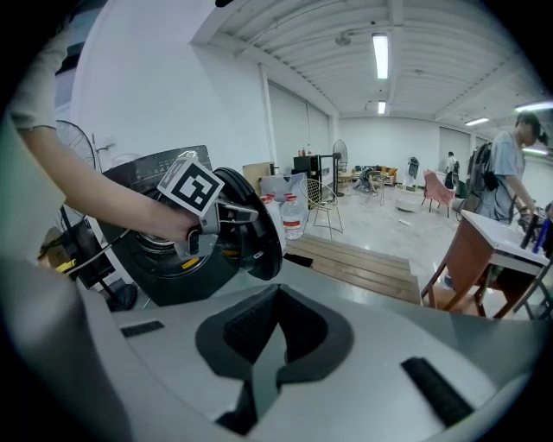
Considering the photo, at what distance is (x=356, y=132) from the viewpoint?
4.186 metres

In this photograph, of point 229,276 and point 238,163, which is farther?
point 238,163

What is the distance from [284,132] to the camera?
235.2 centimetres

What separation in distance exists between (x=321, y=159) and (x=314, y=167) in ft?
0.824

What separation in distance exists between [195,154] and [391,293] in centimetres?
144.3

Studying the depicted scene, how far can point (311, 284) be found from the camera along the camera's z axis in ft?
2.515

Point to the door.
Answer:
(251, 225)

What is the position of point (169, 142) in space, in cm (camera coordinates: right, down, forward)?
(-103.9, -74.1, 91.1)

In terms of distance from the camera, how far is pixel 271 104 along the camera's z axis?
193.3 centimetres

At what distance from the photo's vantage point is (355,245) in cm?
148.0

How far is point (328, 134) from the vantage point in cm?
428.0

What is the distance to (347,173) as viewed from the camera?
407.7 cm

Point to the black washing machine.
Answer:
(148, 260)

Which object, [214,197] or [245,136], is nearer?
[214,197]

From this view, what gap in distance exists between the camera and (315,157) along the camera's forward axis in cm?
244.0

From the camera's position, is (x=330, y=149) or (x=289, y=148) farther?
(x=330, y=149)

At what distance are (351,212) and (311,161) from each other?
1.266 meters

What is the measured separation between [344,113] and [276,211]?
596.3 centimetres

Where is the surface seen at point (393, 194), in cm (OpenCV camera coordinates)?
(335.8, -77.4, 309.6)
